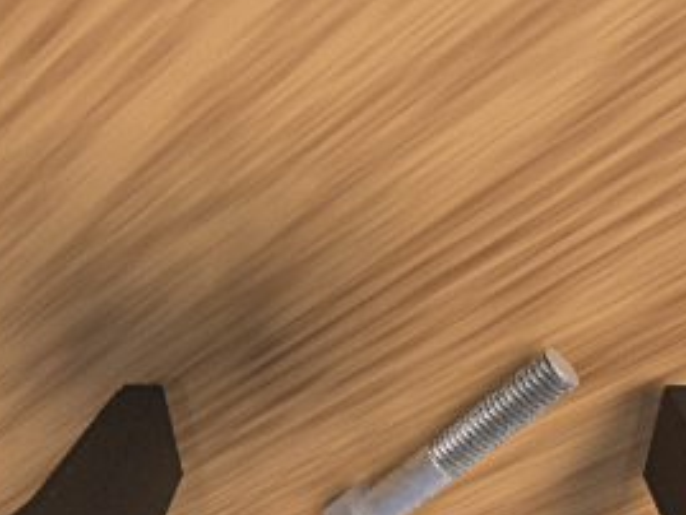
Operator: Depth order question: does the spot at pixel 620,210 come after the spot at pixel 297,378 going away from the camera?
Robot: No.
Operator: Tell me the distance from the viewpoint to the bolt near 445,457.
Robot: I'd say 10.6 cm.
Operator: depth of the spot at pixel 631,182
Robot: Approximately 9.2 cm.
